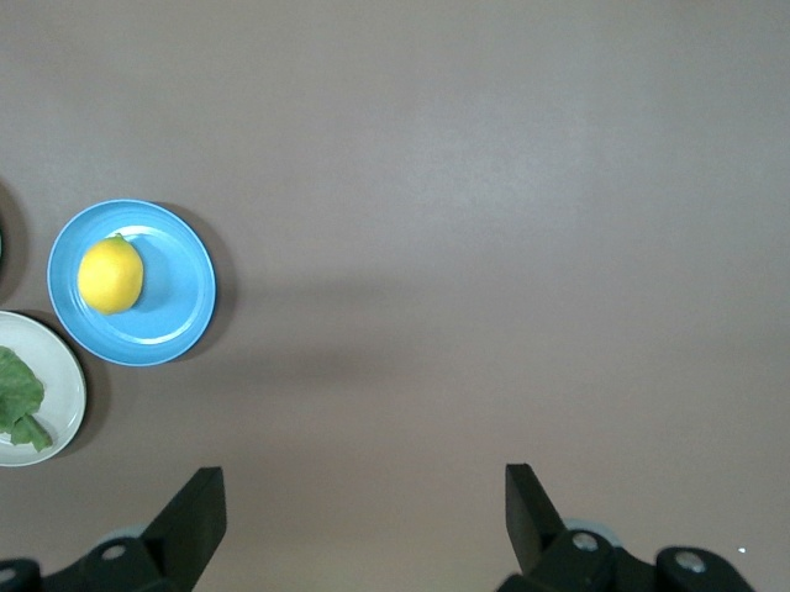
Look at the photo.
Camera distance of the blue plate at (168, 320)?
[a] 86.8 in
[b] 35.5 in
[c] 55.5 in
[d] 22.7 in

[d]

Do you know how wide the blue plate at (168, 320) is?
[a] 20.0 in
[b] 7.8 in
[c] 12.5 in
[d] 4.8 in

[b]

